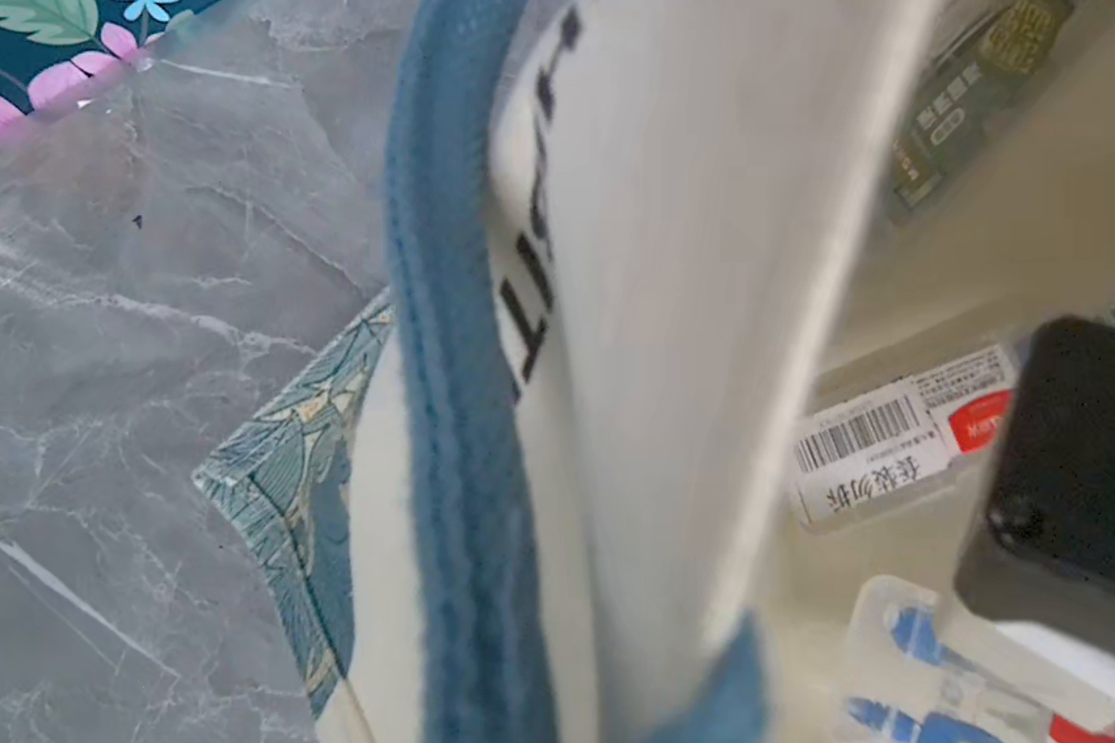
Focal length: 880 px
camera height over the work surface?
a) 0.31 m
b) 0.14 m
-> a)
